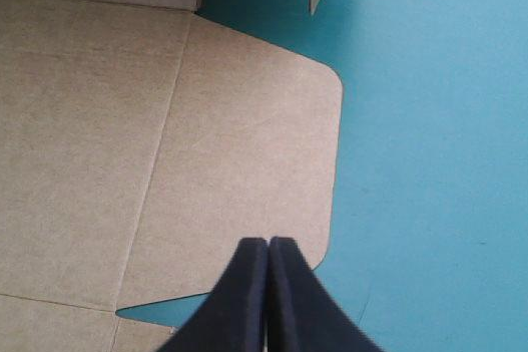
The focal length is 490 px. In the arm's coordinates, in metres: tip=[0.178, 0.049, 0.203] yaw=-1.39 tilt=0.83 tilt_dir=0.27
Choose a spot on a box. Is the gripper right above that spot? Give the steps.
Box: at (51, 155)
Where the gripper would land: (286, 328)
Error right in the picture ≈ -0.127 m
Error up in the picture ≈ 0.087 m
Picture right, in the arm's axes = (cos(yaw), sin(yaw)) = (cos(-1.39), sin(-1.39)) = (0.180, -0.984)
Picture up, in the arm's axes = (-sin(yaw), cos(yaw)) = (0.984, 0.180)
Move = error right × picture right + error up × picture up = -0.127 × (0.180, -0.984) + 0.087 × (0.984, 0.180) = (0.063, 0.141) m
Target = tip + move = (0.178, 0.049) + (0.063, 0.141) = (0.241, 0.190) m
Length of the move = √(0.063² + 0.141²) = 0.154 m
Lined up (within 0.02 m)? 0.154 ≥ 0.02, so no
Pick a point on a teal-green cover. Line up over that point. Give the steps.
Teal-green cover: at (464, 146)
Where the gripper would land: (286, 328)
Error right in the picture ≈ 0.095 m
Error up in the picture ≈ 0.093 m
Picture right, in the arm's axes = (cos(yaw), sin(yaw)) = (cos(-1.39), sin(-1.39)) = (0.180, -0.984)
Picture up, in the arm's axes = (-sin(yaw), cos(yaw)) = (0.984, 0.180)
Move = error right × picture right + error up × picture up = 0.095 × (0.180, -0.984) + 0.093 × (0.984, 0.180) = (0.109, -0.077) m
Target = tip + move = (0.178, 0.049) + (0.109, -0.077) = (0.287, -0.028) m
Length of the move = √(0.109² + (-0.077)²) = 0.133 m
Lined up to begin with (within 0.02 m)? 0.133 ≥ 0.02, so no
